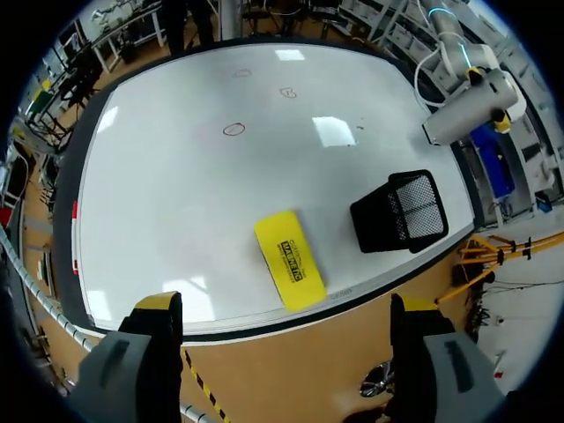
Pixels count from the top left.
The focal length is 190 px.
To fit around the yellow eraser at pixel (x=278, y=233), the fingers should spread 4.9 centimetres.
